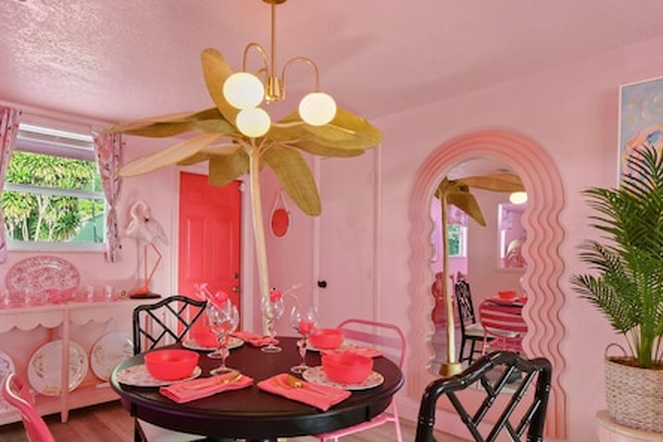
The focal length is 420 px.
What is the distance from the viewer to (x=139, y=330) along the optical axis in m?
2.31

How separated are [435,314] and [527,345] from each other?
697mm

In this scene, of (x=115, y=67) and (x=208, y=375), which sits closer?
(x=208, y=375)

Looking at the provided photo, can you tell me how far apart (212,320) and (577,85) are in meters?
2.49

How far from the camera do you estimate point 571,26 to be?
7.59 feet

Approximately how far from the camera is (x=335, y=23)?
219cm

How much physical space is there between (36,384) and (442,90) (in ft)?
12.0

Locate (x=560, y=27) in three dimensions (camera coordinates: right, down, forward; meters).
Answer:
(1.14, -0.96, 2.32)

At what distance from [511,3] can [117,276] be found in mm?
3451

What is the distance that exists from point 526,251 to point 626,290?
0.74 m

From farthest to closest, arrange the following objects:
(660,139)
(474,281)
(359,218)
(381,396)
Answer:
(359,218) > (474,281) > (660,139) > (381,396)

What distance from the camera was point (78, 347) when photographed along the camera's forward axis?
317 cm

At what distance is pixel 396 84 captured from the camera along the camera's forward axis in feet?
9.82

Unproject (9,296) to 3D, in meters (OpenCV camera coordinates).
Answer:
(-2.42, 0.57, 2.96)

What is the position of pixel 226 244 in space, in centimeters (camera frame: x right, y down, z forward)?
(-115, 26, 449)

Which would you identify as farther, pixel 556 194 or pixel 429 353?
pixel 429 353

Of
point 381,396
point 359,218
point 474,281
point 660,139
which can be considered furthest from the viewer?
point 359,218

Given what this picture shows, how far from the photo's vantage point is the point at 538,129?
2.84m

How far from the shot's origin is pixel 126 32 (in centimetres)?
218

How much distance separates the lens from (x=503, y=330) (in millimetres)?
2946

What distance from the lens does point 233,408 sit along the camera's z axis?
47.9 inches

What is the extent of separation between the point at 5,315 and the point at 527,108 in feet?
12.2

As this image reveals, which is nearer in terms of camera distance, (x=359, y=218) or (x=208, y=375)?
(x=208, y=375)
